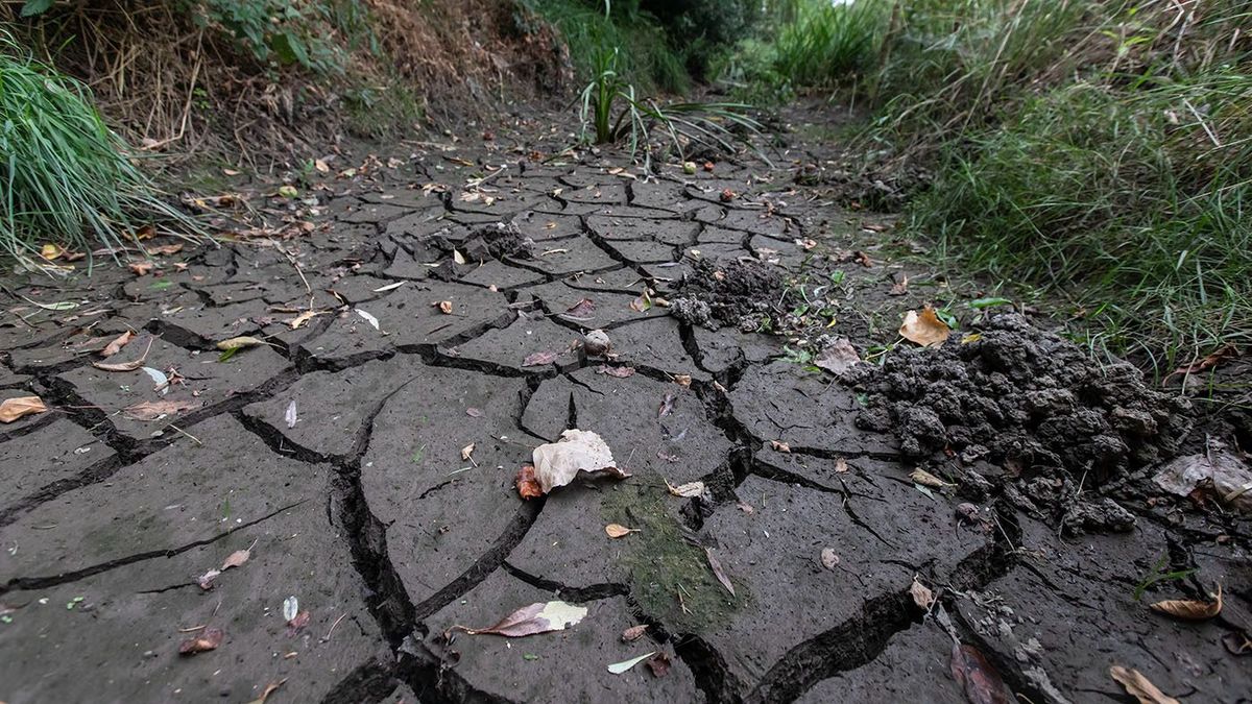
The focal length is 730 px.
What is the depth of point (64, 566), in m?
0.456
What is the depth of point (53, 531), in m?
0.484
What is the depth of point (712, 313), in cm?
77.7
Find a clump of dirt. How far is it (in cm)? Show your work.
Position in the image: (1027, 416)
Opposite edges: (859, 379), (1177, 451)
Apparent size = √((1177 − 859)² + (451 − 379)²) = 326 px
Actual size ≈ 25.2 cm
Depth = focal length × actual size / apparent size = 730 × 25.2 / 326 = 56.4 cm
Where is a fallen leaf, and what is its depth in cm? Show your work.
Position in the image: (533, 621)
Opposite edges: (450, 629), (586, 610)
Apparent size = √((586 − 450)² + (629 − 610)²) = 137 px
Actual size ≈ 8.3 cm
Depth = focal length × actual size / apparent size = 730 × 8.3 / 137 = 44.2 cm
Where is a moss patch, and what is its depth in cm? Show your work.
Position in the image: (668, 560)
Opposite edges: (620, 484), (712, 628)
Apparent size = √((712 − 620)² + (628 − 484)²) = 171 px
Actual size ≈ 11.0 cm
Depth = focal length × actual size / apparent size = 730 × 11.0 / 171 = 47.0 cm
